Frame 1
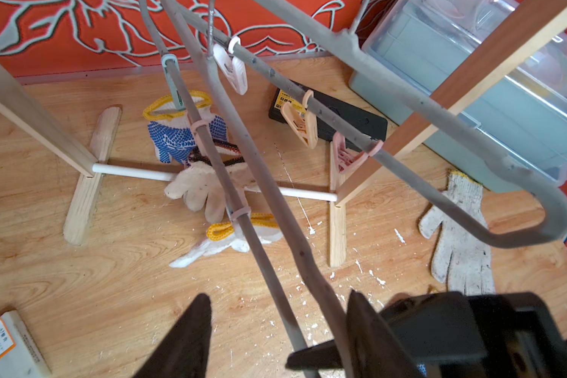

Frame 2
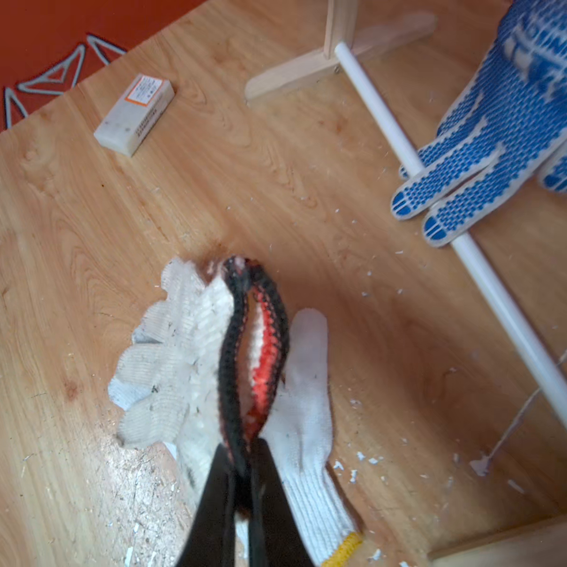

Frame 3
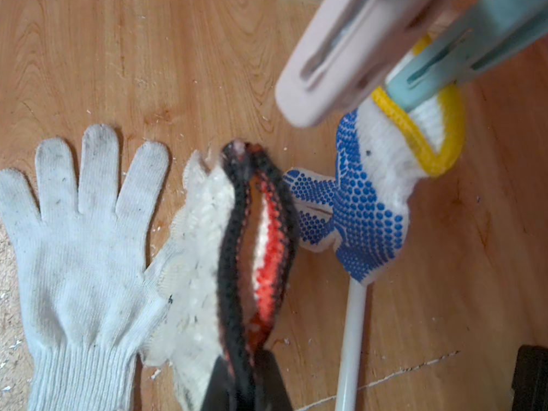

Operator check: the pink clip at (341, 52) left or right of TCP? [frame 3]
Right

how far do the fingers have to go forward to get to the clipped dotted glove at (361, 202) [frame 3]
7.2 cm

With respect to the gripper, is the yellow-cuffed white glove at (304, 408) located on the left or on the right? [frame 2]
Right

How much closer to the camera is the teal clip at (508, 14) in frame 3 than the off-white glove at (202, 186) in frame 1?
33.6 cm

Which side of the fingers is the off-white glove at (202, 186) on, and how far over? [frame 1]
Left 12.6 cm

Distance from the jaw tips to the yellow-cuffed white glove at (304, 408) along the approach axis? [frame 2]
10.9 cm

